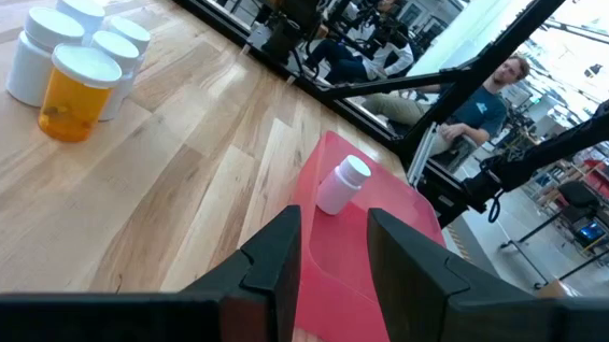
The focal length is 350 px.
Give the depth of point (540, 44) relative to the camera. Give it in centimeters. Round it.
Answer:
The camera is 409 cm from point (540, 44).
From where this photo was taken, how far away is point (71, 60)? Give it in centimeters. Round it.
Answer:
Roughly 25 cm from the viewpoint.
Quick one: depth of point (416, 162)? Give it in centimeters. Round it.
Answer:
Maybe 76 cm.
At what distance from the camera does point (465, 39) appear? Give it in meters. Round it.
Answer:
Roughly 3.52 m.
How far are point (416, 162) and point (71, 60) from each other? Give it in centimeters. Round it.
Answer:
It comes to 66 cm.
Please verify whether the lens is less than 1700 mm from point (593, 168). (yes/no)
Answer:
no
